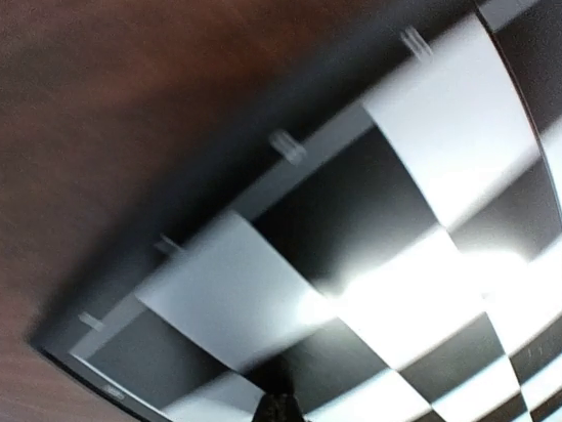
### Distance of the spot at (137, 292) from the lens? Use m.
0.073

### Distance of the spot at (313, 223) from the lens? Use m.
0.071

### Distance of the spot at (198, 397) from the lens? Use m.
0.088

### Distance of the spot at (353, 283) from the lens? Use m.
0.077

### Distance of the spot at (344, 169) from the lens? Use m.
0.067

